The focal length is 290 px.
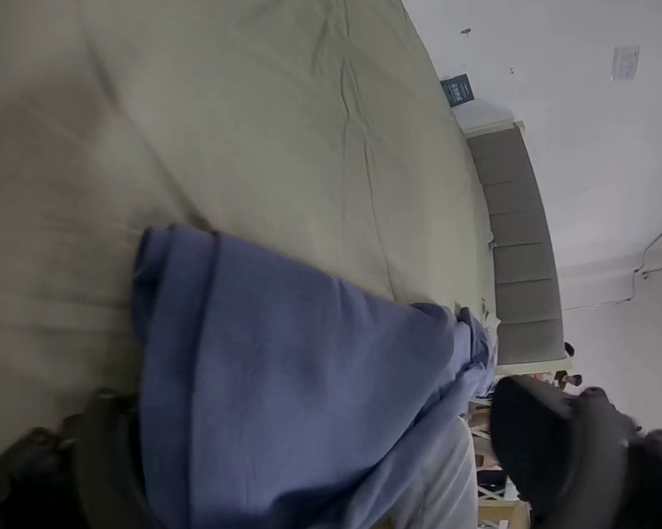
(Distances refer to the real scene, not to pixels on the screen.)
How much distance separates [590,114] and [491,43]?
0.776 m

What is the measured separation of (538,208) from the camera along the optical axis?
0.983 meters

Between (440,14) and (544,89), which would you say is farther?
(544,89)

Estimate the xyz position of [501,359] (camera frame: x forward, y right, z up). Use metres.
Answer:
(0.972, 0.668, -0.390)

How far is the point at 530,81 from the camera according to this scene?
91.1cm

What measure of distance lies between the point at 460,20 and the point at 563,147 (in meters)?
1.103

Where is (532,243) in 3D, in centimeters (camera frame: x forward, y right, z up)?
(97.1, 81.4, 7.4)

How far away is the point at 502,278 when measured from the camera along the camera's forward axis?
101.8 centimetres

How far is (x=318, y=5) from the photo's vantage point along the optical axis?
207 mm

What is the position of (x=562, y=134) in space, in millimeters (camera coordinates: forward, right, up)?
(1159, 1317, 735)

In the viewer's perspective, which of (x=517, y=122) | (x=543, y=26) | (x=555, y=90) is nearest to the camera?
(x=543, y=26)

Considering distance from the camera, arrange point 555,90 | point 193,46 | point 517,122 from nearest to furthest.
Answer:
point 193,46, point 555,90, point 517,122

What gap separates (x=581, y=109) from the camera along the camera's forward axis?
959 millimetres

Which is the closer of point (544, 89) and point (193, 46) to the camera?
point (193, 46)

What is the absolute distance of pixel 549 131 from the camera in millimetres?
1170

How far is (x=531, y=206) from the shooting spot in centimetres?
100.1

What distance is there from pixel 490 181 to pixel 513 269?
42.6 cm

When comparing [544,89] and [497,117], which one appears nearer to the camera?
[544,89]

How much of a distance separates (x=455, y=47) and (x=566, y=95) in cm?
66.7

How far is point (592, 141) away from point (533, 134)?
450mm

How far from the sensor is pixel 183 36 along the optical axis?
0.099 metres

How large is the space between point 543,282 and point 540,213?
294mm

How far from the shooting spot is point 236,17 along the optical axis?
4.91 inches
